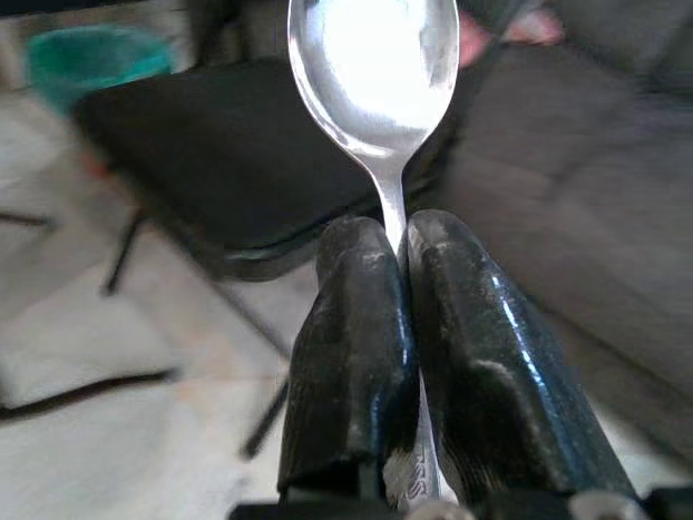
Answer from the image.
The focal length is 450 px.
I want to know how far the surface at [26, 340] is from the camera.
Answer: approx. 0.810 m
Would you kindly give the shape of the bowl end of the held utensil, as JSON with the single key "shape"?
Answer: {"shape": "oval"}
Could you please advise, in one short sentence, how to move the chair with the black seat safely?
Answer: Lift it by its frame with a firm grip, keeping its legs clear of anything nearby.
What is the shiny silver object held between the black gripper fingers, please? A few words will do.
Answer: A metal spoon.
does the camera sit more than 0.7 m from the surface at [663, 119]
Write 1 for yes and 0 for no.
Answer: 1
Report the depth value at the metal spoon at [377, 59].
Answer: approx. 0.109 m
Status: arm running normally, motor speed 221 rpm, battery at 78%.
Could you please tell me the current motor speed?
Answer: The motor speed is 221 rpm.
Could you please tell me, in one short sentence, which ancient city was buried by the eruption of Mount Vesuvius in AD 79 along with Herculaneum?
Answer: Pompeii was buried by that eruption along with Herculaneum.
